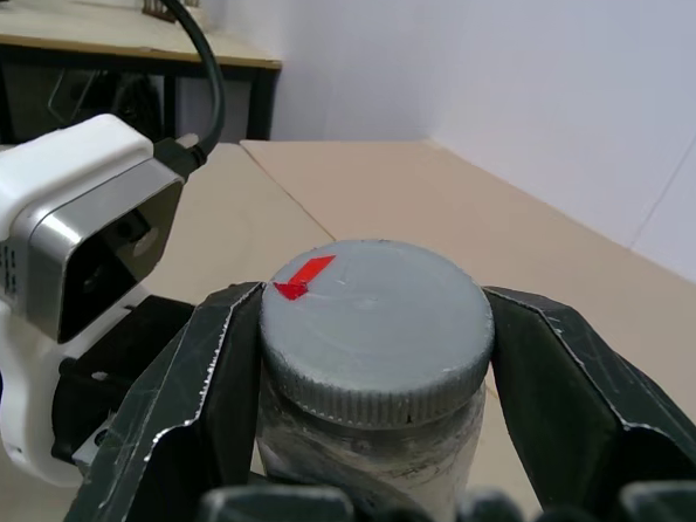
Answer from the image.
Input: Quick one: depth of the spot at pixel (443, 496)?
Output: 0.10 m
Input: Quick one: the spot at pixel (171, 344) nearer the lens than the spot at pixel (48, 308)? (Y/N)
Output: Y
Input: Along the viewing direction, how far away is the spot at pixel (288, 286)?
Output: 0.10 m
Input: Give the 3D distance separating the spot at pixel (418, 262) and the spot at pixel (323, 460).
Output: 0.05 m
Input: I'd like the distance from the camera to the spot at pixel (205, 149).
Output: 0.16 m
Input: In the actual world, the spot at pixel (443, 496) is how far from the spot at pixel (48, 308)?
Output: 0.10 m
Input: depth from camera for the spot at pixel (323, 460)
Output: 0.09 m
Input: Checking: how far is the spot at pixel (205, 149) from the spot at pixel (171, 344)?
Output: 0.10 m
